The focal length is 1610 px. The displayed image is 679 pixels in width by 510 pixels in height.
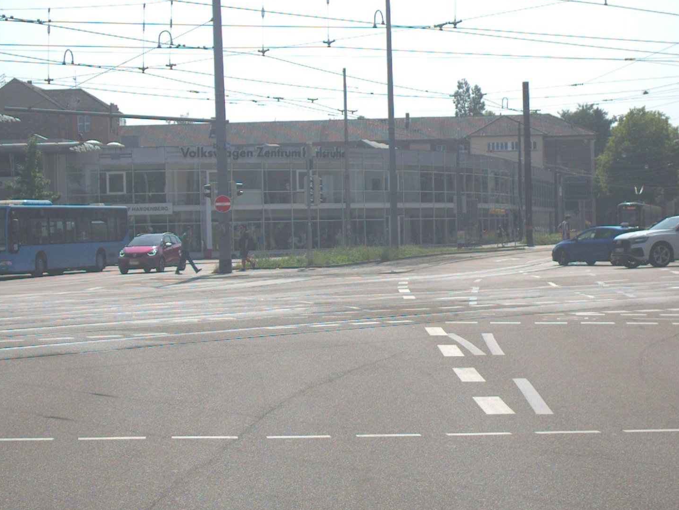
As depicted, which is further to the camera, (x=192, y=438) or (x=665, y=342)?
(x=665, y=342)

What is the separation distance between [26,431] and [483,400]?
14.5ft

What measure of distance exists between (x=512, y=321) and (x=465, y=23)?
9.35m

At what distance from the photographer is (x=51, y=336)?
23.2m

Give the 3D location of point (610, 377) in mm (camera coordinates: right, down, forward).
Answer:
(2892, 1295, 17247)

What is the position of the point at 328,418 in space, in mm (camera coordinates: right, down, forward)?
(-94, 1365, 13582)

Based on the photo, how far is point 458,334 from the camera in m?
22.6

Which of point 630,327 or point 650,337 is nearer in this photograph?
point 650,337

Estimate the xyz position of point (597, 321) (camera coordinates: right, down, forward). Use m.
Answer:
(3.98, 1.01, 24.93)

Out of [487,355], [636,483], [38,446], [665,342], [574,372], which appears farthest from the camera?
[665,342]

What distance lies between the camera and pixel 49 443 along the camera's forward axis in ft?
39.0

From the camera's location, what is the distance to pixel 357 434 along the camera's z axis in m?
12.5

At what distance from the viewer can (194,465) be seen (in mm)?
10822

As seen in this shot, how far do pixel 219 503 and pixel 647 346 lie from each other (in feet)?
40.6

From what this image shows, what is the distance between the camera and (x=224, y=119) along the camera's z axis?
56.8 m

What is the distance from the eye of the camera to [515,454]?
11.5 m

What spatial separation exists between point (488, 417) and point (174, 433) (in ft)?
9.47

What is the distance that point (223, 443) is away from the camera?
39.1 ft

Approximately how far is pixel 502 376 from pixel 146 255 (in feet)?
152

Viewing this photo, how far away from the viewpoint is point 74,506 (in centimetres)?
909

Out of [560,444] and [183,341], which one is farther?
[183,341]

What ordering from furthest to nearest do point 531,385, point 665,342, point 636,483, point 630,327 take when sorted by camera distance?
point 630,327, point 665,342, point 531,385, point 636,483

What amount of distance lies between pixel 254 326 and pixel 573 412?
1139cm
